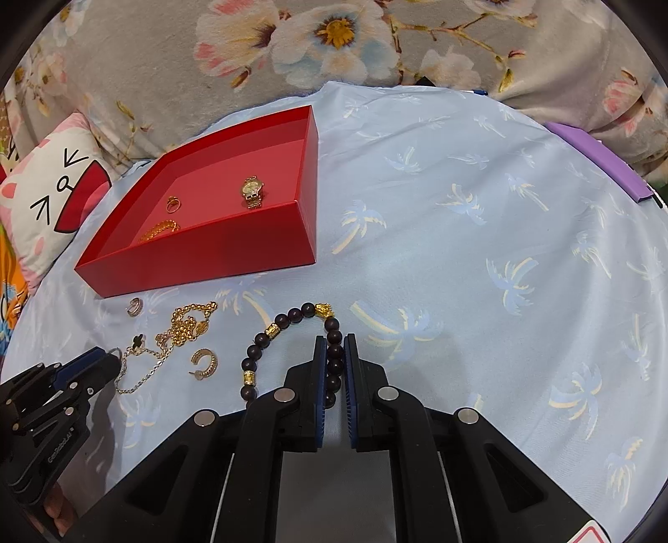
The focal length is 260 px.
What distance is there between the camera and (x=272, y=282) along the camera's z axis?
16.6 cm

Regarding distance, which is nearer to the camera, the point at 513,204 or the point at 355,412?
the point at 355,412

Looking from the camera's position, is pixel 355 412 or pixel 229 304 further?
pixel 229 304

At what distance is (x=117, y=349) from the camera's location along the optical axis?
149 mm

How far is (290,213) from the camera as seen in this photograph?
0.450ft

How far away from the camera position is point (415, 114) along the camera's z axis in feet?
0.960

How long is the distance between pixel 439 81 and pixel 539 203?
1.181 ft

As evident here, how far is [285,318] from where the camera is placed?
0.142 metres

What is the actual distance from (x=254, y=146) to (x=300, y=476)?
0.369 meters

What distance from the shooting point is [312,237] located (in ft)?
0.545

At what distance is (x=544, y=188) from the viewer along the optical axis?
193 millimetres

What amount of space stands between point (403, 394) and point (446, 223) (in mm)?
140

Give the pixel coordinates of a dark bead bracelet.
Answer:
(288, 334)

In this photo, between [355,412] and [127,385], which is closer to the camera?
[355,412]

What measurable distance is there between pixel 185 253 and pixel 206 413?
0.410 feet

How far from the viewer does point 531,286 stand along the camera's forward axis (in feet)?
0.428

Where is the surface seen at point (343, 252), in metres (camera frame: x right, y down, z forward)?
(0.005, -0.019, 0.173)

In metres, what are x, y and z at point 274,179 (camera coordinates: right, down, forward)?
(-0.064, -0.107, 0.255)
